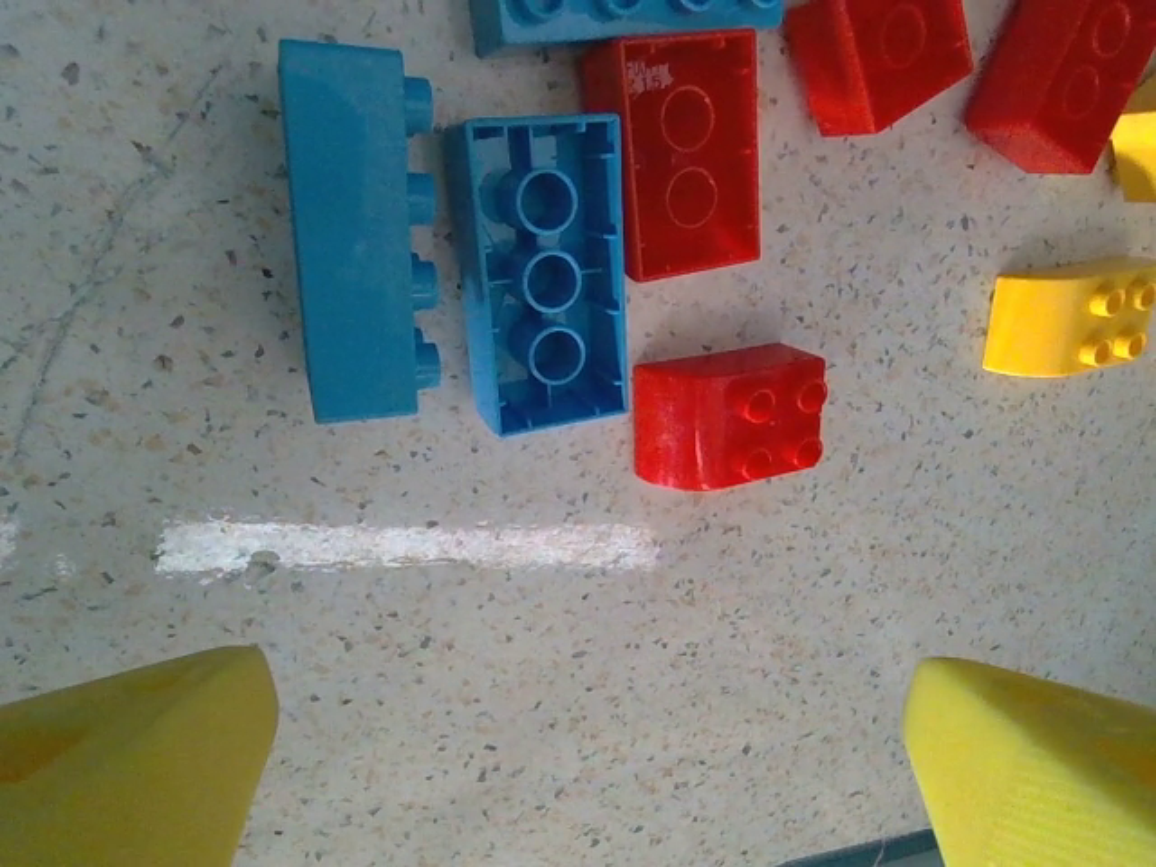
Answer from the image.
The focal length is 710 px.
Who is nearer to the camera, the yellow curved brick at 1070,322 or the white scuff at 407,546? white scuff
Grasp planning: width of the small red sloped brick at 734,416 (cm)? 4.9
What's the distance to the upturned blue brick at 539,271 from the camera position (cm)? 14.8
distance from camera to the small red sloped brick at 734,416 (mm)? 177
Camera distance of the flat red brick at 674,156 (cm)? 14.9
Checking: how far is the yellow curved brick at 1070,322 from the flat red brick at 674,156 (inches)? 6.0
